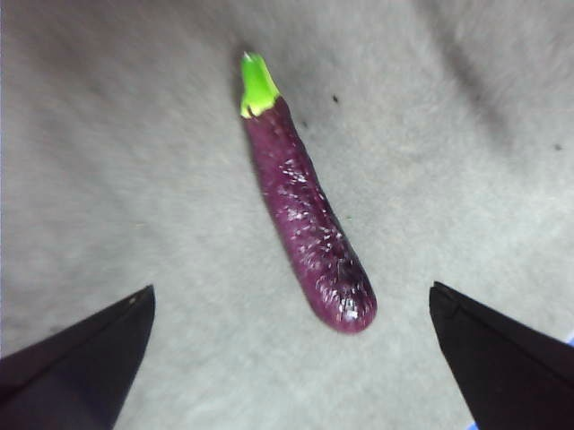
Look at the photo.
which is nearer, the point at (237, 315) or the point at (79, 354)
Answer in a sentence. Looking at the point at (237, 315) and the point at (79, 354), the camera sits closer to the point at (79, 354).
Now determine: the point at (435, 309) or the point at (126, 104), which is farther from the camera? Answer in a sentence. Between the point at (126, 104) and the point at (435, 309), the one that lies farther from the camera is the point at (126, 104).
Tell me the distance between the camera and the point at (557, 44). Answer in a sentence. As far as I can tell, the point at (557, 44) is 277 mm from the camera.
The point at (227, 245) — depth? Answer in a sentence. Looking through the camera, the point at (227, 245) is about 257 mm away.
How far away does the point at (227, 50) sit from the point where this was shot? Answer in a sentence. The estimated depth of the point at (227, 50) from the camera is 243 mm.
